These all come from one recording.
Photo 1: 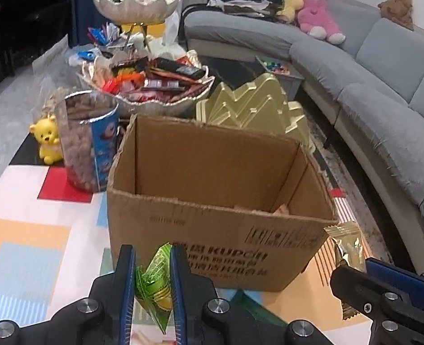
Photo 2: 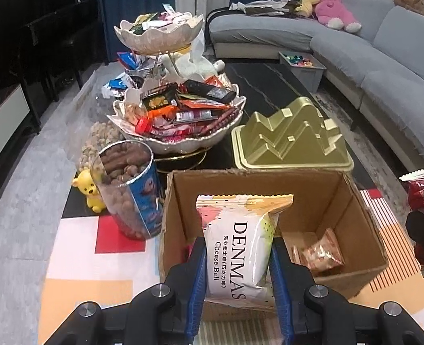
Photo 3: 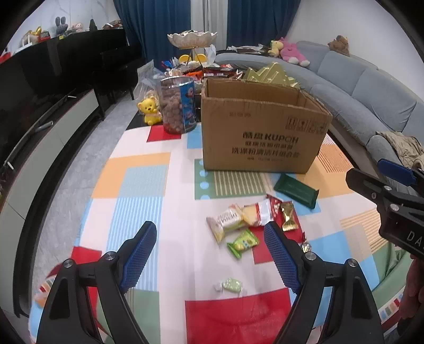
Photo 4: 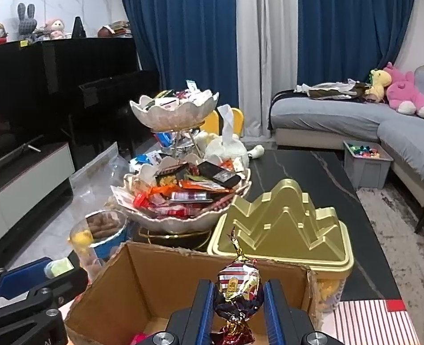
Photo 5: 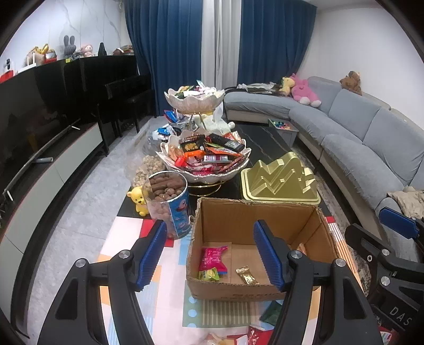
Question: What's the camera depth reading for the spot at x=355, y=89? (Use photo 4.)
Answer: Maybe 191 cm.

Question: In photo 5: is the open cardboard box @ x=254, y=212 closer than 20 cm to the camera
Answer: no

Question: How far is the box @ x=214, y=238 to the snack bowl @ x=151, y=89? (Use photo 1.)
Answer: ~34 cm

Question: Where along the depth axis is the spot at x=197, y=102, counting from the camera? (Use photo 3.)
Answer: Estimated at 43 cm.

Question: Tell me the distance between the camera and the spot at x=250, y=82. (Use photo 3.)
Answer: It's roughly 31 cm from the lens.

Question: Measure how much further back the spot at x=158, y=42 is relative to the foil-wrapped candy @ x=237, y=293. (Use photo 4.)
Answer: I'd say 237 cm.

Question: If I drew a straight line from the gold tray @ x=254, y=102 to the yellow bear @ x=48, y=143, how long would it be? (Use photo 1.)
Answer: About 36 cm, straight-line.

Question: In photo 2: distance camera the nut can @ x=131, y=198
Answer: About 33 cm from the camera.

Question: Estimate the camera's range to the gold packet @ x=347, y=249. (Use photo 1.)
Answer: It's roughly 14 cm from the lens.

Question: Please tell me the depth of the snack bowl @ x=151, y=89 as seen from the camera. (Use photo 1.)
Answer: It's roughly 49 cm from the lens.

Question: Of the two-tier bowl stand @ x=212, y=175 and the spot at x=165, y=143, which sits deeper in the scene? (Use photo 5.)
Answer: The spot at x=165, y=143 is more distant.

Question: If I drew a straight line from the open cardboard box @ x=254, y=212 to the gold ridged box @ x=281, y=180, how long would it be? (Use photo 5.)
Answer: Estimated: 11 cm.

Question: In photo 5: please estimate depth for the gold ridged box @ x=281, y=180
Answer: Close to 34 cm.

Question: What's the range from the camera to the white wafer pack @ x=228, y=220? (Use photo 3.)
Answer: The camera is 23 cm from the white wafer pack @ x=228, y=220.

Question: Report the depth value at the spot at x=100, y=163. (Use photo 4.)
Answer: Estimated at 60 cm.

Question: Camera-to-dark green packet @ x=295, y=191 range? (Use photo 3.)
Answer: Its depth is about 29 cm.

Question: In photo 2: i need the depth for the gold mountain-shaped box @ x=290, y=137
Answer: I'd say 36 cm.

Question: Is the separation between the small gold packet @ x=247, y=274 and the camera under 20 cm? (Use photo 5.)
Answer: no

